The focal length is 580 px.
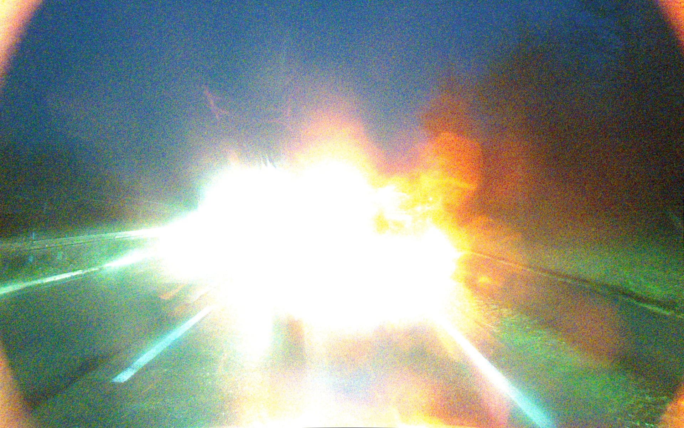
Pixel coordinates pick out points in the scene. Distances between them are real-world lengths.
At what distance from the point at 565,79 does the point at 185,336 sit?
776 inches

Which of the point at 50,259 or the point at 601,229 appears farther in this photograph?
the point at 601,229

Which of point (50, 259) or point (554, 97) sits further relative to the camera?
point (554, 97)

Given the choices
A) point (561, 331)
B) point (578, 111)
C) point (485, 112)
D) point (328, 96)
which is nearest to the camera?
point (328, 96)

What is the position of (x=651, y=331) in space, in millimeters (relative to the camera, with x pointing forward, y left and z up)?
(7203, -3802, -1437)

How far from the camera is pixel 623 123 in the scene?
17809 millimetres

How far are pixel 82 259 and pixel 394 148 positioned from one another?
11.5m

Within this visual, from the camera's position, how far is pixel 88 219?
37.8 metres

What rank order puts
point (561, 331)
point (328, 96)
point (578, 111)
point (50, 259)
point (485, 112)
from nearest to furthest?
point (328, 96)
point (561, 331)
point (50, 259)
point (578, 111)
point (485, 112)

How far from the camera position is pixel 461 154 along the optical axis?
38.5 meters

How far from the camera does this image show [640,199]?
16271 millimetres

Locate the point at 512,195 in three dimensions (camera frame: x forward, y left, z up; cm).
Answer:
(2816, -807, 71)

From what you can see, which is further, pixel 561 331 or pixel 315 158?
pixel 561 331

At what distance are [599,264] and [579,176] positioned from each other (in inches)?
260

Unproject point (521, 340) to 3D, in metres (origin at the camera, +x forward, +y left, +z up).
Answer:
(6.60, -2.00, -1.42)

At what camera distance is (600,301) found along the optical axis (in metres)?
9.51

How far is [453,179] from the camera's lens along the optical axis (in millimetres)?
39770

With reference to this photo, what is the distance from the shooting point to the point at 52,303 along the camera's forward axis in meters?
9.07

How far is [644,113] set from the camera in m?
16.2

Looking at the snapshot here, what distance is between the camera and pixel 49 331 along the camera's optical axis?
7181mm

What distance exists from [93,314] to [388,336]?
14.5 ft

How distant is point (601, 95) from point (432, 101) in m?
21.8

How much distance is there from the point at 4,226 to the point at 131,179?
6.81 meters
